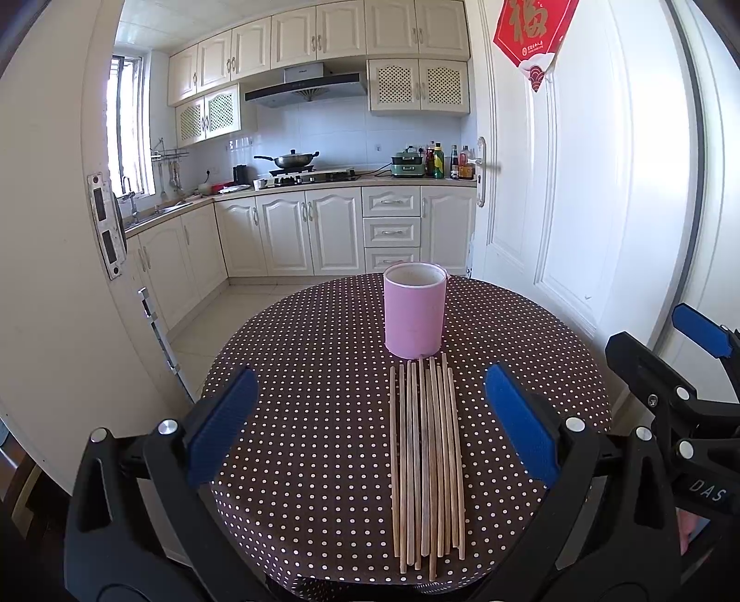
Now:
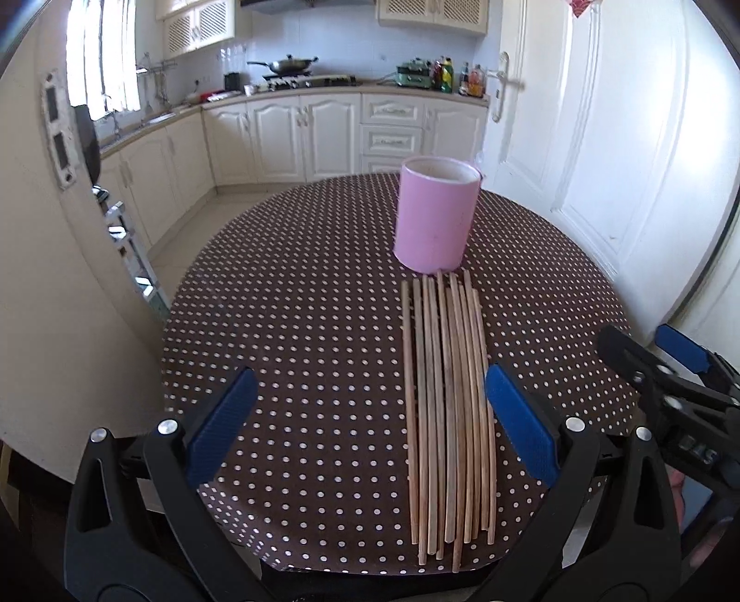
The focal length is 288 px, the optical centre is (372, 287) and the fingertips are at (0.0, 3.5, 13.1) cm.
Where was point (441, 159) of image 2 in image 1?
[418, 264]
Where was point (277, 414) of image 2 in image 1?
[293, 464]
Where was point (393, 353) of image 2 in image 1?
[381, 420]
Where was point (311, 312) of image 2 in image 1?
[318, 393]
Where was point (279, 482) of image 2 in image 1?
[292, 511]
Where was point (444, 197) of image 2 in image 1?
[418, 299]
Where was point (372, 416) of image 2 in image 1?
[364, 464]
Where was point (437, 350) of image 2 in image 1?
[416, 416]
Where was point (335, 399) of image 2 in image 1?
[336, 453]
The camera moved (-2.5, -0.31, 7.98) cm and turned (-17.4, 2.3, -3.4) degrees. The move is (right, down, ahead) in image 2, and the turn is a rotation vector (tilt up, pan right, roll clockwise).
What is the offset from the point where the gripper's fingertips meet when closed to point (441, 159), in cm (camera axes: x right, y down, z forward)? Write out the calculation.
Same point in image 1: (418, 264)
Lens distortion: too large to triangulate
Depth by eye ≈ 28.9 cm
Right of the camera ≈ 7.7 cm
Down from the camera ≈ -14.1 cm
Offset = (right, down, depth) − fingertips = (7.7, -14.1, 28.9) − (0.0, 3.5, 13.1) = (7.7, -17.6, 15.8) cm
Between the fingers? no
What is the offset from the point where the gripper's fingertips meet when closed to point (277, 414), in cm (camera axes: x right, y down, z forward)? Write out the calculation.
Same point in image 1: (293, 464)
Lens distortion: too large to triangulate
Depth by eye ≈ 18.7 cm
Right of the camera ≈ -6.9 cm
Down from the camera ≈ 9.3 cm
Offset = (right, down, depth) − fingertips = (-6.9, 9.3, 18.7) − (0.0, 3.5, 13.1) = (-6.9, 5.8, 5.6) cm
Between the fingers? no
